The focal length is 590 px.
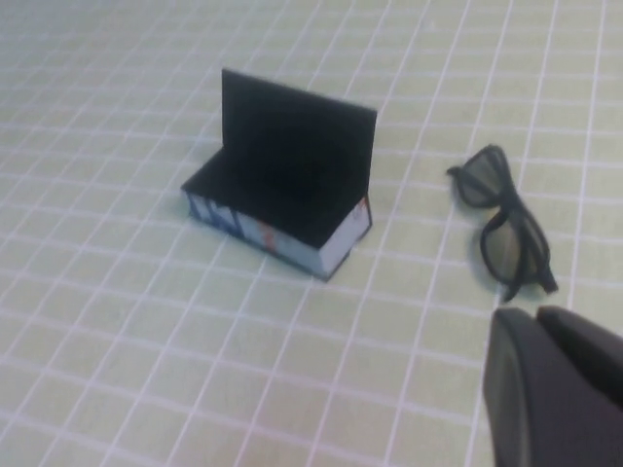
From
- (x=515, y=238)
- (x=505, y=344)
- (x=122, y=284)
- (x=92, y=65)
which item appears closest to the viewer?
(x=505, y=344)

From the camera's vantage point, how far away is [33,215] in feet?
2.06

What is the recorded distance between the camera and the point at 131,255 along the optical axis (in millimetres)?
550

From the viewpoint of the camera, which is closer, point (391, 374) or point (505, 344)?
point (505, 344)

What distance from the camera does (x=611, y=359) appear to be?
0.300ft

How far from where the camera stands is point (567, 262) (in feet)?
1.43

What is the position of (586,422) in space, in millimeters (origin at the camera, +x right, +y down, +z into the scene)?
(32, 21, 70)

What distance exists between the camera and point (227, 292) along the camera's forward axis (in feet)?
1.62

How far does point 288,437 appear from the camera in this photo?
0.40 meters

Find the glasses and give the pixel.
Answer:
(510,229)

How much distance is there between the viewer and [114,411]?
1.445ft

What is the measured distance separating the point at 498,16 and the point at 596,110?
0.643 feet

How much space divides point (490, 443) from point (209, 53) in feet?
1.96

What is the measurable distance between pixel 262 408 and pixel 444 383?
12.6cm

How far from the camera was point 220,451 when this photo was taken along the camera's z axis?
15.70 inches

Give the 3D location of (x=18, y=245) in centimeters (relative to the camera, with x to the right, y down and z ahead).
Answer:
(-29.1, 0.0, 59.8)

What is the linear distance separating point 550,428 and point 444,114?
0.54 m

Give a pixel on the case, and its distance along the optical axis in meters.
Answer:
(288, 170), 0.515 meters

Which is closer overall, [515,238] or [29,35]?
[515,238]
